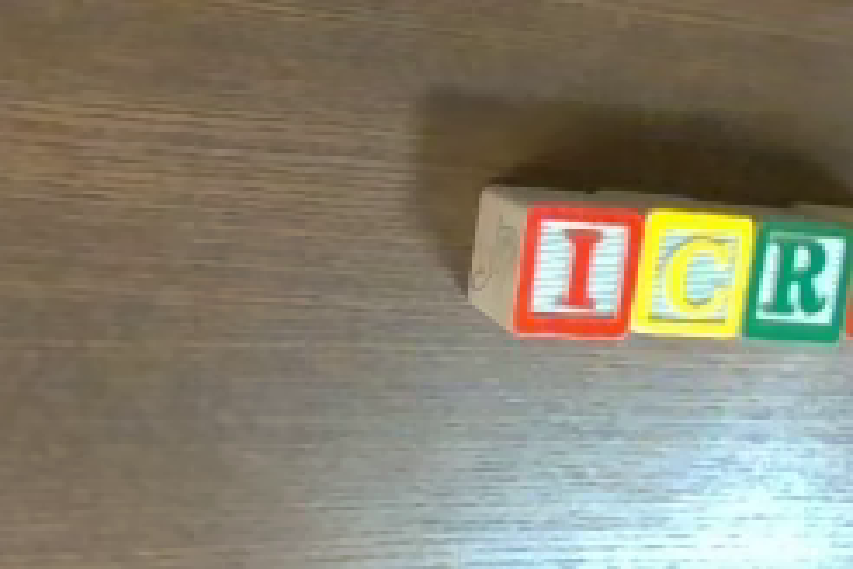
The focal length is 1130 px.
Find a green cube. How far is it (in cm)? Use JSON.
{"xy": [806, 248], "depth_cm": 27.7}
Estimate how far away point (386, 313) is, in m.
0.280
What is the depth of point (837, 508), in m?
0.331
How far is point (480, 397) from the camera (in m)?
0.291
